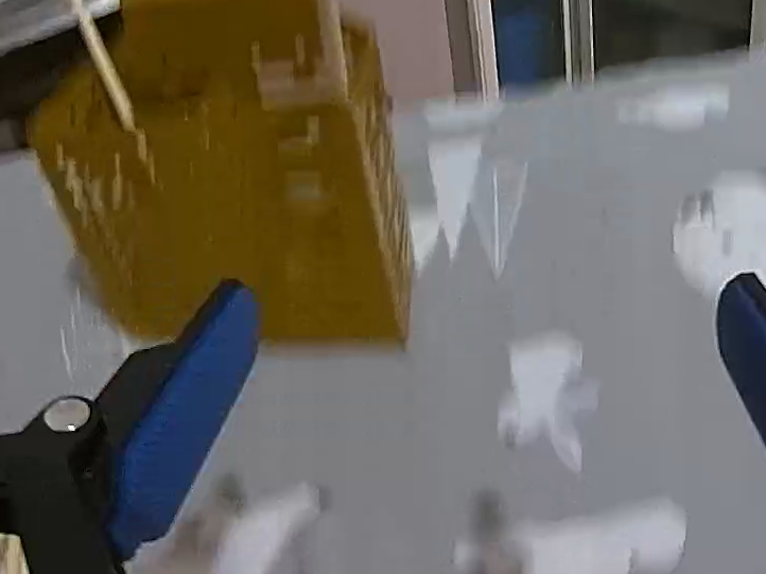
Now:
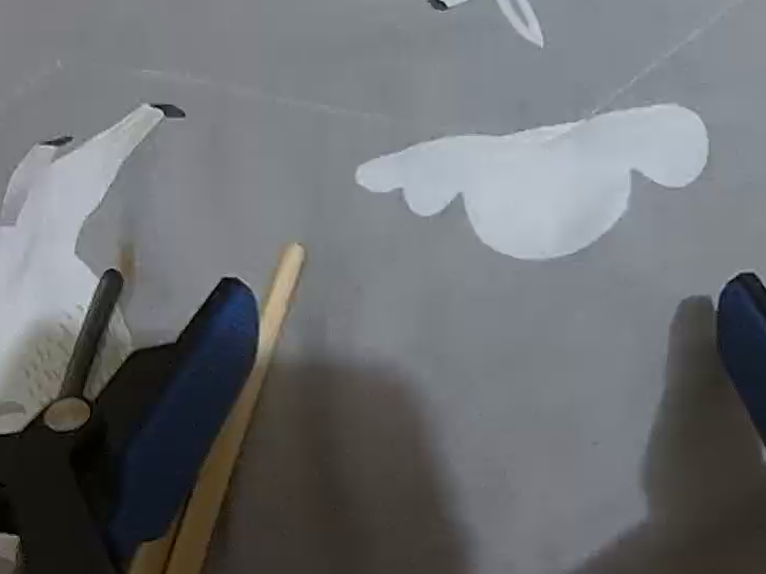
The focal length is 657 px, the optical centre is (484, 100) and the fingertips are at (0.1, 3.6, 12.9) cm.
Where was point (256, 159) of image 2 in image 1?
[385, 539]
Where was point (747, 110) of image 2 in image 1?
[719, 514]
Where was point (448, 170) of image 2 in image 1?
[512, 555]
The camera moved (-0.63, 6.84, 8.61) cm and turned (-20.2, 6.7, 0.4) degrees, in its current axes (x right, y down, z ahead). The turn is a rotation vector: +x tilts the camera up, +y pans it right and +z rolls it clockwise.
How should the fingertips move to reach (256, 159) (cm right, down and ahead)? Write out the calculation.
In image 1: (385, 539)
Lens distortion: too large to triangulate
Estimated depth ~ 14.9 cm
Right of the camera ~ -5.4 cm
Down from the camera ~ 1.4 cm
Offset = (right, down, depth) - fingertips = (-5.4, 1.4, 14.9) - (0.1, 3.6, 12.9) = (-5.5, -2.2, 2.0) cm
Would closing now pinch that exact spot? no
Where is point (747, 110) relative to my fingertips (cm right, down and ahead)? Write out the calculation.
In image 1: (719, 514)
Lens distortion: too large to triangulate
Estimated depth ~ 15.6 cm
Right of the camera ~ 6.6 cm
Down from the camera ~ 0.3 cm
Offset = (right, down, depth) - fingertips = (6.6, 0.3, 15.6) - (0.1, 3.6, 12.9) = (6.5, -3.3, 2.7) cm
Would closing now pinch that exact spot? no
